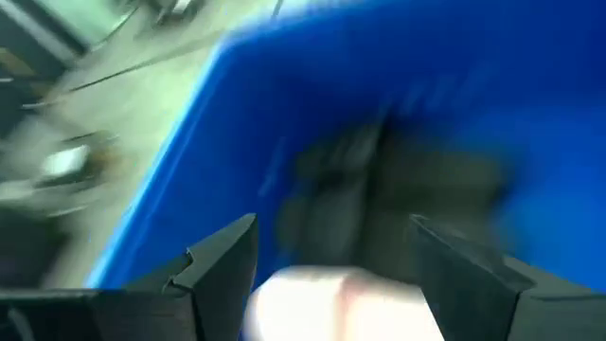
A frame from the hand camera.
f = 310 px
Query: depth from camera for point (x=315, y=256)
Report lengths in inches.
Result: 13.7 in.
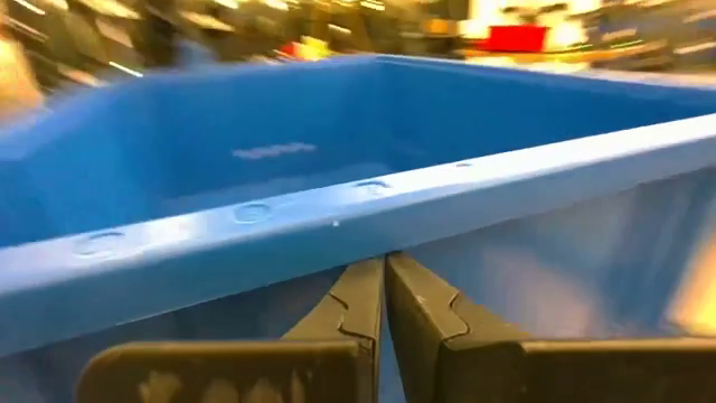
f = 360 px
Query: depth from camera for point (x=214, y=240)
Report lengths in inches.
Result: 3.3 in.
